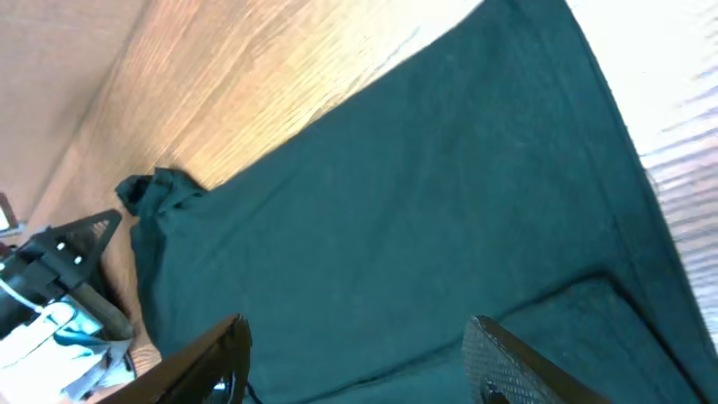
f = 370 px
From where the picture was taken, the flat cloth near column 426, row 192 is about 27.3cm away.
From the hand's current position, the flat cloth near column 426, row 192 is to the right.
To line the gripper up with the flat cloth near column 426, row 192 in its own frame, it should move 5.2cm to the right and 3.7cm down.
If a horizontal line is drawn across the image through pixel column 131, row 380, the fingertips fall above it.
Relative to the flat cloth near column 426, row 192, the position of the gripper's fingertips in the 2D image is lower.
